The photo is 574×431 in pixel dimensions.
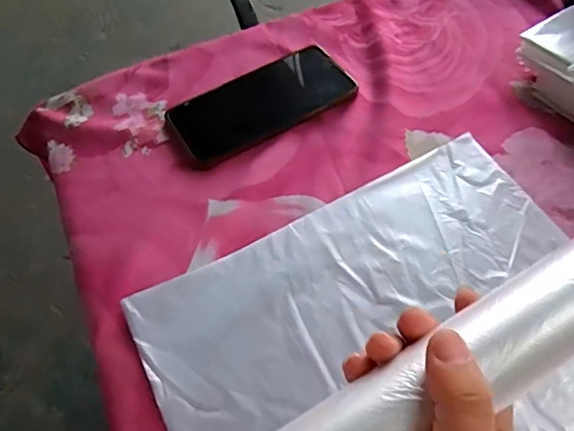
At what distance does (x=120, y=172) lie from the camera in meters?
0.42

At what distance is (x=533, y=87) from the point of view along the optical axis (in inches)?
17.18

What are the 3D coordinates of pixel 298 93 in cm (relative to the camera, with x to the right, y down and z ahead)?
(1.0, -10.9, 44.6)

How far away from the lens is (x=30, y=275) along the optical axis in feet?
3.22

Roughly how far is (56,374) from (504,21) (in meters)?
0.90

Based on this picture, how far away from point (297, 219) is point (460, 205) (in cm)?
12.5

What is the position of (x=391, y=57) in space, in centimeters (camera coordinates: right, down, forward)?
(9.8, -14.7, 46.6)

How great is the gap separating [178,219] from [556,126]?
31.9cm

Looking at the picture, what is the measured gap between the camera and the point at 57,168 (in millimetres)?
437

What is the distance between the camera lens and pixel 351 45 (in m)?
0.48

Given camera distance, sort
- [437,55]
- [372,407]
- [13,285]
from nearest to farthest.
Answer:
1. [372,407]
2. [437,55]
3. [13,285]

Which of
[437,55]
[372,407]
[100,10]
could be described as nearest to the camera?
[372,407]

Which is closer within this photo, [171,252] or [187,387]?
[187,387]

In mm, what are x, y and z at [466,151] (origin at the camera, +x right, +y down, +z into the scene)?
(146, -52, 406)

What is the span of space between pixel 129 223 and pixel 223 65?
18.5 centimetres

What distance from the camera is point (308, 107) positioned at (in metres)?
0.44

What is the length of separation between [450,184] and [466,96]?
98 millimetres

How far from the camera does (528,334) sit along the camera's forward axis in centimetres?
20.8

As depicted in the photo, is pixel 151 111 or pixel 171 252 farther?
pixel 151 111

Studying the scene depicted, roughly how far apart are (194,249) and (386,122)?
194mm

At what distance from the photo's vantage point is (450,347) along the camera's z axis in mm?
190

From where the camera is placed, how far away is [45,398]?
88.9cm

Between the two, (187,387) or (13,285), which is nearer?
(187,387)
